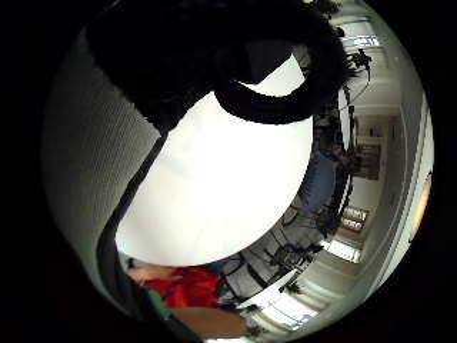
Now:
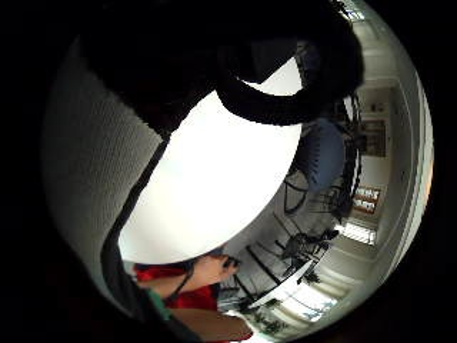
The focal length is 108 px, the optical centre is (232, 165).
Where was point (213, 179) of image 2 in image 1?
[253, 209]
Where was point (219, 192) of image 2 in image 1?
[255, 216]
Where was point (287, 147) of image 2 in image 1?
[294, 187]
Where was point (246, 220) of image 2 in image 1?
[263, 232]
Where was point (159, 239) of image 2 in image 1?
[212, 246]
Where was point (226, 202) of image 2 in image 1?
[257, 221]
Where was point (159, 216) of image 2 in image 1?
[218, 232]
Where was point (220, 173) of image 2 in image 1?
[258, 205]
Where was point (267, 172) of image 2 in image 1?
[281, 203]
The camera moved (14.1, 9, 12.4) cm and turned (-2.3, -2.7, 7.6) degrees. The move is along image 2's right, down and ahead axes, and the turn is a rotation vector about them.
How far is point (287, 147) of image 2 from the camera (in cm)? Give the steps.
In image 1: (294, 187)
Lens distortion: too large to triangulate
Depth ≈ 28.6 cm
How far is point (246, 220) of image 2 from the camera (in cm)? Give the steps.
In image 1: (263, 232)
Lens distortion: too large to triangulate
Depth ≈ 25.8 cm
